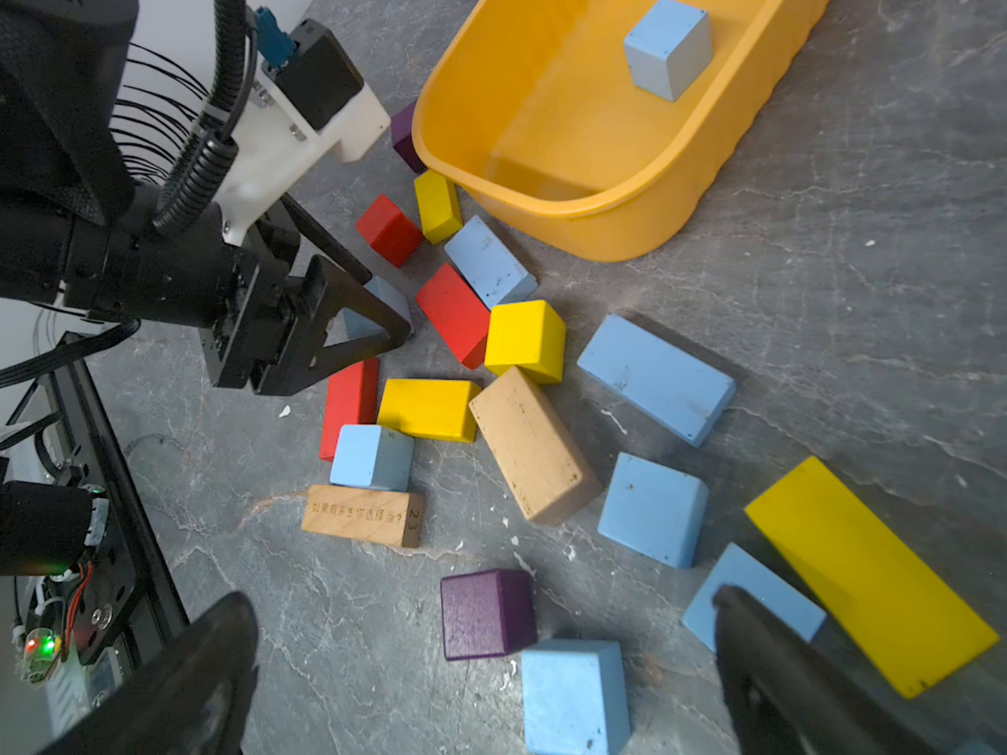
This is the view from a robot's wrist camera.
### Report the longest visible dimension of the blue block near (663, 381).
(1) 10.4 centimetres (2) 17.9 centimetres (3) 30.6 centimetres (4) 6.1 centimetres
(4) 6.1 centimetres

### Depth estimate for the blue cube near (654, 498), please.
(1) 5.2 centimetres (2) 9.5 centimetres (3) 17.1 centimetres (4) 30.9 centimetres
(3) 17.1 centimetres

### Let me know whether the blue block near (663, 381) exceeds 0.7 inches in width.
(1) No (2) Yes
(2) Yes

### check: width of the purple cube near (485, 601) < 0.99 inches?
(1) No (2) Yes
(1) No

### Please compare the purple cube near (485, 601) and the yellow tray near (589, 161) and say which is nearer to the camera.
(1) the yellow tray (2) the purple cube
(2) the purple cube

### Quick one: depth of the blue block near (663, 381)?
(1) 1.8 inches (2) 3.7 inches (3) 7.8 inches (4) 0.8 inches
(3) 7.8 inches

